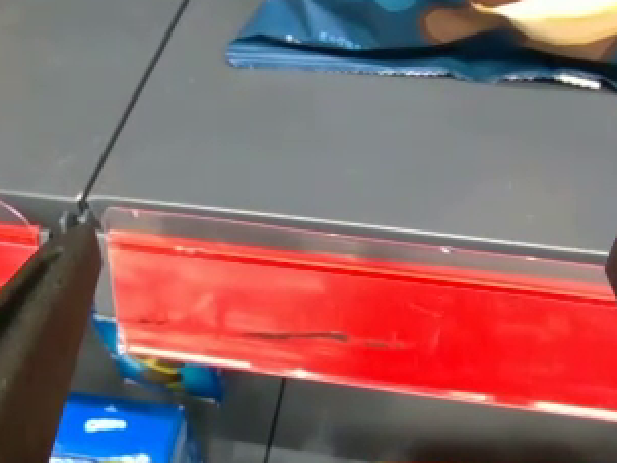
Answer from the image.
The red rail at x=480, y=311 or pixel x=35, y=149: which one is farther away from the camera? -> Pixel x=35, y=149.
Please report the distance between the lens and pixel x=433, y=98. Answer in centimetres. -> 21.3 centimetres.
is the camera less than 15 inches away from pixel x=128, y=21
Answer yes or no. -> Yes.
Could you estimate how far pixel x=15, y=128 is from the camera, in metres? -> 0.218 metres.
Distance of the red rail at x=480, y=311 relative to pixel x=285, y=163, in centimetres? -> 7.1 centimetres.
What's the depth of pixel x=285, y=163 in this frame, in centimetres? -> 19.9 centimetres.
